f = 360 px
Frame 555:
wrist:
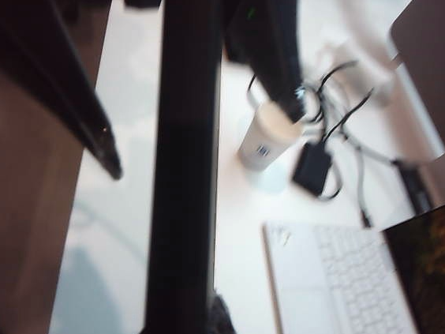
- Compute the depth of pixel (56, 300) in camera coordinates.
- 371 mm
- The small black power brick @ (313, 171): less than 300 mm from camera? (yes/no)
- no
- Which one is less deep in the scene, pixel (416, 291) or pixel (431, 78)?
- pixel (416, 291)
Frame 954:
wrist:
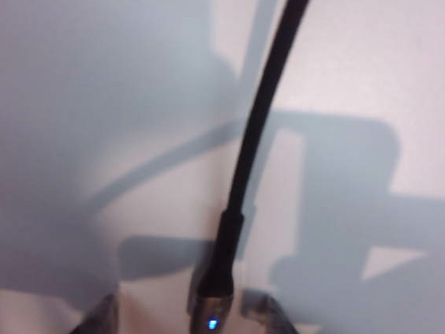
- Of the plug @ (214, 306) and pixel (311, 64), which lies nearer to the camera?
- pixel (311, 64)
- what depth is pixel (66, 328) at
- 117 mm
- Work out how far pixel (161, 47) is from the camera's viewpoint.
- 75 mm
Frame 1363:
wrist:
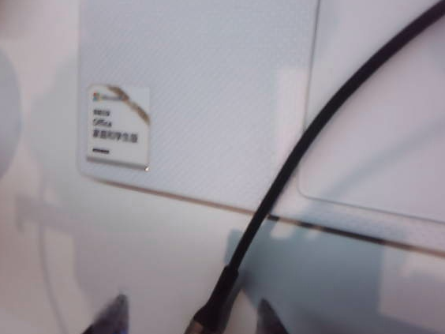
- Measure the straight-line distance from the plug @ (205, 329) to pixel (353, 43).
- 106 mm
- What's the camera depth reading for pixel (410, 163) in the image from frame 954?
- 82 mm
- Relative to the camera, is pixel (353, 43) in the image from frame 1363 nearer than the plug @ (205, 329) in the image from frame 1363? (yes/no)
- yes
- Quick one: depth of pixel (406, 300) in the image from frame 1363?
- 108 mm
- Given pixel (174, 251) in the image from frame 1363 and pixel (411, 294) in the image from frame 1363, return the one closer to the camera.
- pixel (411, 294) in the image from frame 1363
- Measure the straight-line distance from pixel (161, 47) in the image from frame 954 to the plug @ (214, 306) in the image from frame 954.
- 67 mm
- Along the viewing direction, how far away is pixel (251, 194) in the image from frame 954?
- 89 mm
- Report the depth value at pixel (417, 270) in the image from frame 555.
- 529 mm
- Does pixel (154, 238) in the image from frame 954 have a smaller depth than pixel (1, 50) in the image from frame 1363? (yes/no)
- yes
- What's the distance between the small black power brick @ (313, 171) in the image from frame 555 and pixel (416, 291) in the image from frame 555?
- 226 mm
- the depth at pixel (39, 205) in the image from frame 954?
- 96 mm
